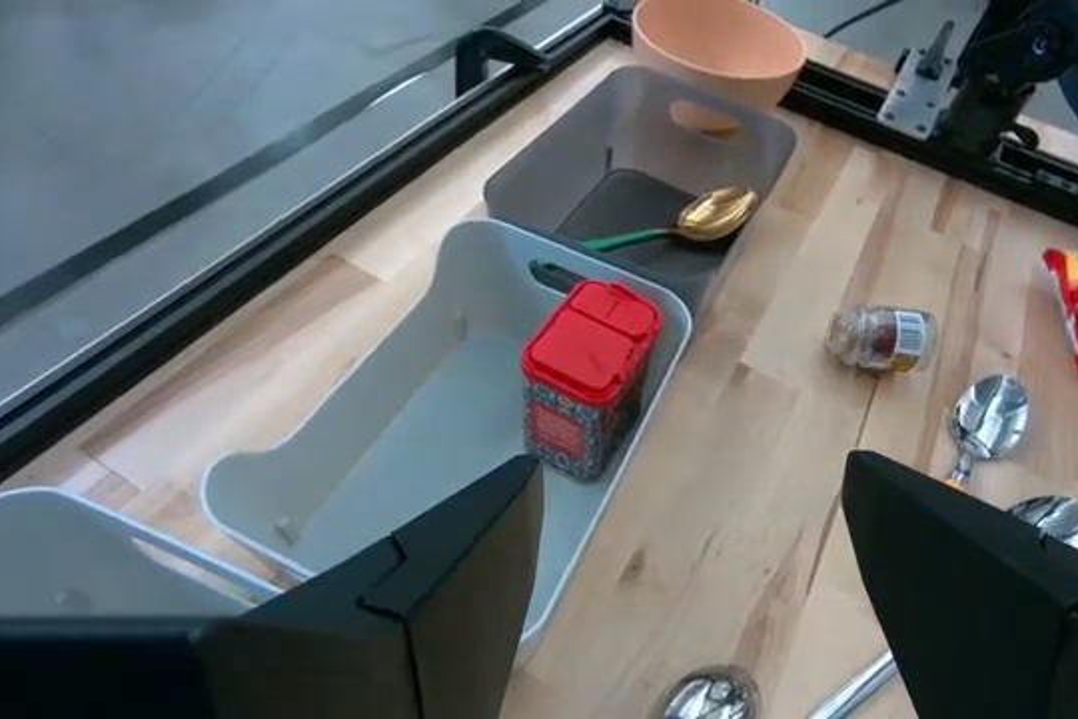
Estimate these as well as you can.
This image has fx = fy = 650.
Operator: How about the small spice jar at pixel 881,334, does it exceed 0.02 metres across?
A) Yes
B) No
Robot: A
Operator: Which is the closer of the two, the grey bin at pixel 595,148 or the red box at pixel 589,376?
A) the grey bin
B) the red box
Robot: B
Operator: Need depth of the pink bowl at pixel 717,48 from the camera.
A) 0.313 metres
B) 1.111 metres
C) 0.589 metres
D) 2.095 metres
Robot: C
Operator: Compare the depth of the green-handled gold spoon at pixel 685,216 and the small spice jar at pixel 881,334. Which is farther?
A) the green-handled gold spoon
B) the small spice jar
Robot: A
